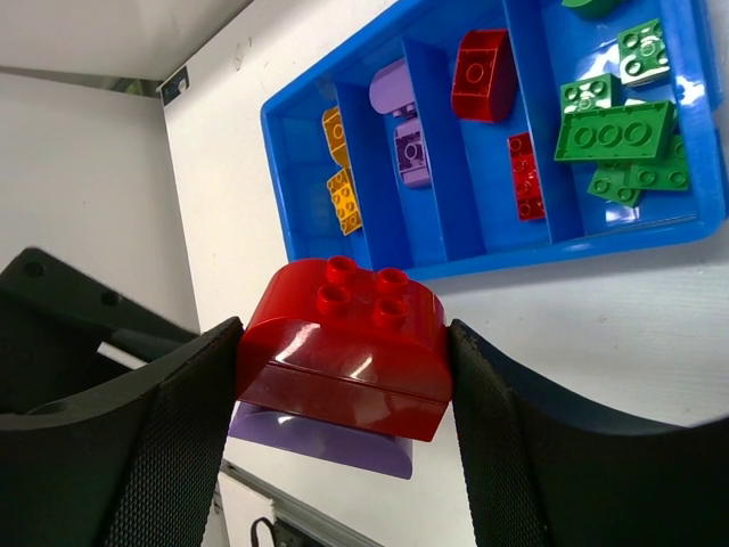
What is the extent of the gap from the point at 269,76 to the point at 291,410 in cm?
53.0

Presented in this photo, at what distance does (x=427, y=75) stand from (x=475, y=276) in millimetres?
173

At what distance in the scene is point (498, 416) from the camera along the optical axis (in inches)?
3.77

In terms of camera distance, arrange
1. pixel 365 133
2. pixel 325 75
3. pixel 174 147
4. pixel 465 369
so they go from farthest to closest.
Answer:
pixel 174 147
pixel 365 133
pixel 325 75
pixel 465 369

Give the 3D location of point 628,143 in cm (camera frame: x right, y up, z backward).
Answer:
(15.3, 8.0, -25.6)

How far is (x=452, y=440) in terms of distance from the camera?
1.466 ft

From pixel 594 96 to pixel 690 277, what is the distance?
0.133 m

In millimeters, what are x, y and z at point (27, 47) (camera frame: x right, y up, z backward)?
(-480, 332, -630)

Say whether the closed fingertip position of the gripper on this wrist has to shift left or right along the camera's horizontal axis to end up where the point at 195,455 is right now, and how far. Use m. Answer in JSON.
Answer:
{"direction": "left", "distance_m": 0.035}

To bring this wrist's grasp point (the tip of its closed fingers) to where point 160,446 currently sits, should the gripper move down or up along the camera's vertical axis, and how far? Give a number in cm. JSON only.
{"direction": "down", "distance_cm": 1.7}

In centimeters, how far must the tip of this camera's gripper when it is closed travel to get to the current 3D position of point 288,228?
31.3

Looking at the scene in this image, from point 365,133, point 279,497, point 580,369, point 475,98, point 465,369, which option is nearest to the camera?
point 465,369

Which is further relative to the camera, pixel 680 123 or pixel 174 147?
pixel 174 147

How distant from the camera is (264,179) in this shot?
1.989 ft

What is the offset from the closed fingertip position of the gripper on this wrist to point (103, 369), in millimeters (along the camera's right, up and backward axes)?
(-120, -27, -64)

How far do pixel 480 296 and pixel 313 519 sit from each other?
458 millimetres

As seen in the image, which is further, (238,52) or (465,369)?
(238,52)

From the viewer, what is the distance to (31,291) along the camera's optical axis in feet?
0.609

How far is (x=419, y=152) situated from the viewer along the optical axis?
0.389 meters

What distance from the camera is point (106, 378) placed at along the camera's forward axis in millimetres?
214

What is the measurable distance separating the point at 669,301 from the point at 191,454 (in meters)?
0.312

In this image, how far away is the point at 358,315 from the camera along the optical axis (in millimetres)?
124

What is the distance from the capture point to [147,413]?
84 mm

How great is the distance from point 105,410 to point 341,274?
0.242 feet

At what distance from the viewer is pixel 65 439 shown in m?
0.061

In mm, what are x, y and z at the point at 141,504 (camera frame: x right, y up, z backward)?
(-41, -42, -82)

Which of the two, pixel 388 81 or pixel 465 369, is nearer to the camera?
pixel 465 369
